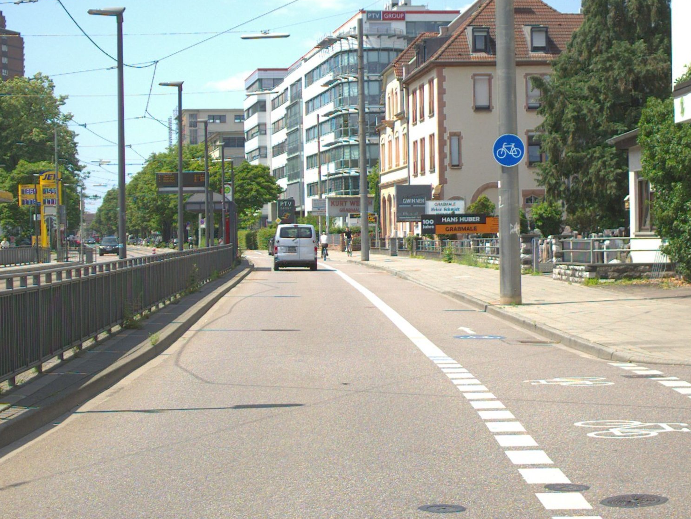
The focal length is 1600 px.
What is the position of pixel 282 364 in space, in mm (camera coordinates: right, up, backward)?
(-694, -1149, -17656)

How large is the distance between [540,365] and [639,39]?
39.6 m

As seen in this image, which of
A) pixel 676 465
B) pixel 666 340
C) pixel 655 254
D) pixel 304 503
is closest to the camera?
pixel 304 503

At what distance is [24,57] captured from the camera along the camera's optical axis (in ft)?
42.3

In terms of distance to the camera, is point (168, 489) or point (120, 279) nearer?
point (168, 489)

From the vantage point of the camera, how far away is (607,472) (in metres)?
9.60

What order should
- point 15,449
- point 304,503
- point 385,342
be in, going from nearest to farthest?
point 304,503 → point 15,449 → point 385,342

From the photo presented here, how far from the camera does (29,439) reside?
11141 millimetres

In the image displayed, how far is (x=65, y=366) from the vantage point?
52.3ft

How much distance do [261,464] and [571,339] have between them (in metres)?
12.4

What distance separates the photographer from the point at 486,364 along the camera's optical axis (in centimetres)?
1750

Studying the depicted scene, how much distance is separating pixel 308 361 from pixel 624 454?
320 inches

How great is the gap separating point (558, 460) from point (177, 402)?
459cm

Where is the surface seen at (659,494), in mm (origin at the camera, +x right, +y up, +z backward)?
(1758, -1305, -8991)

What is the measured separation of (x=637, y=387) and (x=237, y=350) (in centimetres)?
686

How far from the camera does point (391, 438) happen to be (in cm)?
1125

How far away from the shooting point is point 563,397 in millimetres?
13587

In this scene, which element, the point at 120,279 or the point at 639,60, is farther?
the point at 639,60

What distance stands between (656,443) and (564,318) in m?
14.8

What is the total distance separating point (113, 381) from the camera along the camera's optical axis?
49.0 ft

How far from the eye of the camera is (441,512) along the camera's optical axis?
28.1 ft

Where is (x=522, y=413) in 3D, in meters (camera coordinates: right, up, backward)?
(1.39, -1.19, -12.52)

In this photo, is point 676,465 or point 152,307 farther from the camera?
point 152,307
